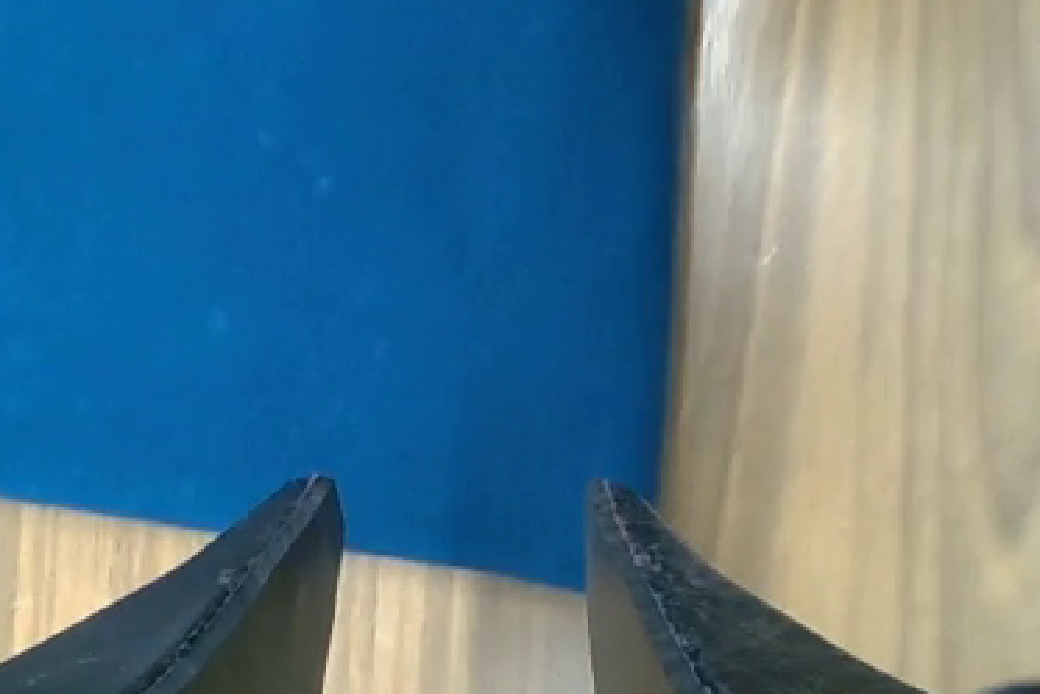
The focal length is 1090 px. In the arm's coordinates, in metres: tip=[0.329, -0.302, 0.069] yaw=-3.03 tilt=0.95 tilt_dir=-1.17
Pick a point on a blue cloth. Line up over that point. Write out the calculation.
Blue cloth: pixel (143, 98)
Spot straight below the gripper: (567, 472)
Gap right in the image: about -0.084 m
Gap up in the image: about 0.073 m
Image right, in the arm's axes = (cos(yaw), sin(yaw)) = (cos(-3.03), sin(-3.03)) = (-0.994, -0.111)
Image up, in the arm's axes = (-sin(yaw), cos(yaw)) = (0.111, -0.994)
Move = gap right * image right + gap up * image up = -0.084 * (-0.994, -0.111) + 0.073 * (0.111, -0.994) = (0.092, -0.063) m
New position = tip + move = (0.329, -0.302) + (0.092, -0.063) = (0.421, -0.365) m
Distance to move = sqrt(0.092^2 + (-0.063)^2) = 0.112 m
Lined up before the move (within 0.02 m)? 0.112 >= 0.02, so no
